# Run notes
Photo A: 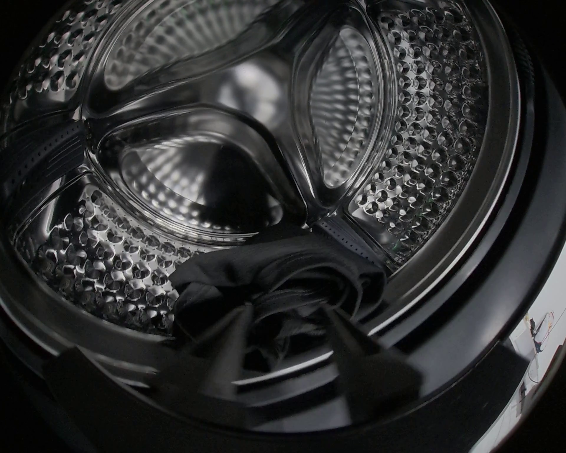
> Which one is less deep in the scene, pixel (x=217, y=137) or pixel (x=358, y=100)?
Pixel (x=217, y=137)
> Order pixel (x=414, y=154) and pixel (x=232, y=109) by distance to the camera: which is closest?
Pixel (x=232, y=109)
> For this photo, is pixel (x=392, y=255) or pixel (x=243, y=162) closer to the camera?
Pixel (x=243, y=162)
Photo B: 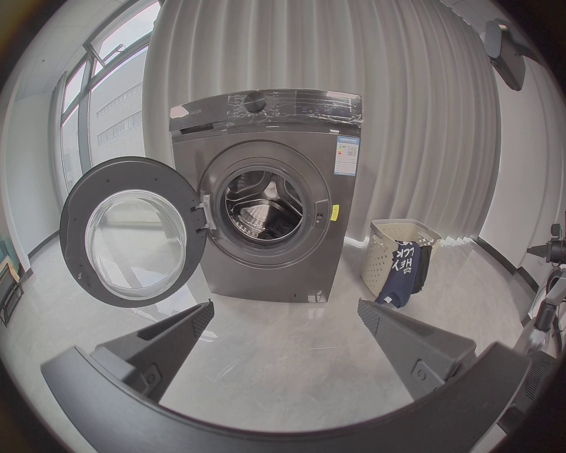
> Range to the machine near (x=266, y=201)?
789 mm
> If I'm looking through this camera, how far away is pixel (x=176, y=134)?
384 mm
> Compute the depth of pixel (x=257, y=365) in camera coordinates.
439 mm
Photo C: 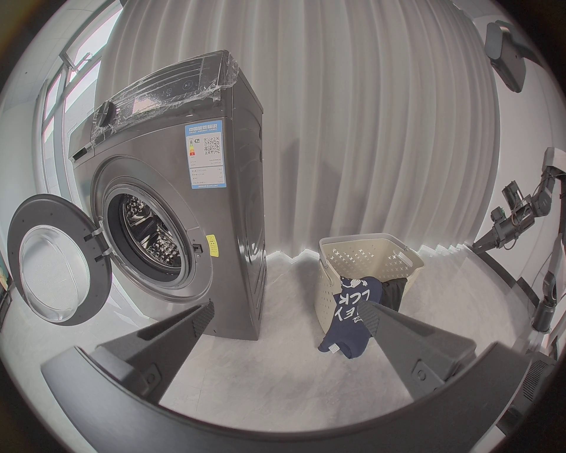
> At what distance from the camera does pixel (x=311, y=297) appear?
740 mm
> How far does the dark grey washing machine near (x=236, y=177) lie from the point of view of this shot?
265 mm
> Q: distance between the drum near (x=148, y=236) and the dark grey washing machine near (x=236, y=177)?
602 mm
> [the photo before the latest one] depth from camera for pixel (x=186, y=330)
65 mm
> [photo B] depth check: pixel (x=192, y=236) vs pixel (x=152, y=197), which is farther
Pixel (x=192, y=236)
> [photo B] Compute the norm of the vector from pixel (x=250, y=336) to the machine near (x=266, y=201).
640 mm
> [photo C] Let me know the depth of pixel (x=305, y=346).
513 mm
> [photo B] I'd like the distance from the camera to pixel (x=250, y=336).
550 mm
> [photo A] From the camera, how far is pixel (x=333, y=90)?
183 mm
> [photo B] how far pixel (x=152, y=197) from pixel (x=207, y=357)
606 mm
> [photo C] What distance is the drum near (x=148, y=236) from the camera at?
544 mm
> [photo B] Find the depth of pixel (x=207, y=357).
443 mm
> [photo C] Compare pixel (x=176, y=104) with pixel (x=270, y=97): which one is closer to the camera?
Pixel (x=176, y=104)
